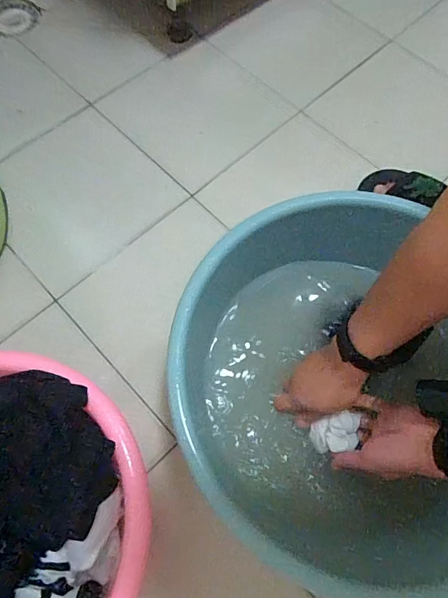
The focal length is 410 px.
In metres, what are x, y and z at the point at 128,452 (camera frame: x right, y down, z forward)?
(-0.108, 0.174, 0.465)

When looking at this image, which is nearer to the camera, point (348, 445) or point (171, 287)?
point (348, 445)

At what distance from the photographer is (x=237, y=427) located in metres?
0.557

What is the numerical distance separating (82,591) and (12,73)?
0.956 m

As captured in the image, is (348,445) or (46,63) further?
(46,63)

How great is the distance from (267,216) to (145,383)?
307 millimetres

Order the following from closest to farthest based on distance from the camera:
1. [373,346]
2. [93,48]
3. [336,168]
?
[373,346], [336,168], [93,48]

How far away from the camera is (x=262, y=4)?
3.073 ft

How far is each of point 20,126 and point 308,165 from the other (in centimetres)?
57.1

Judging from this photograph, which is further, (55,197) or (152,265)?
(55,197)

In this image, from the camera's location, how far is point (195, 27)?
0.912 m

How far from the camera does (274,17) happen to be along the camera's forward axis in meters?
0.951

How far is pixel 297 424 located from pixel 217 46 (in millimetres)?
845

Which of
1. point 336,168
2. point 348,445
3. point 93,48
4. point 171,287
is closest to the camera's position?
point 348,445

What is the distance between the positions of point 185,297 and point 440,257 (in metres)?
0.276

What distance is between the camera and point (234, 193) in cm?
76.1

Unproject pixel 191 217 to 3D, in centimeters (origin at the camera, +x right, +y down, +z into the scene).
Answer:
(-5.8, -14.5, 73.4)

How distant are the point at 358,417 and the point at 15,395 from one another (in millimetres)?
420

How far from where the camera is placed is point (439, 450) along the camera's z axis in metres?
0.403

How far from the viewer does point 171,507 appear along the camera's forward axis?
1.917ft

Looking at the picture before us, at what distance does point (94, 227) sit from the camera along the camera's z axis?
0.937m

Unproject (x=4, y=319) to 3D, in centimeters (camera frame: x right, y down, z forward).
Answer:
(-37.9, 3.6, 70.5)

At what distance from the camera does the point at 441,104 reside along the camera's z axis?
85.4 centimetres
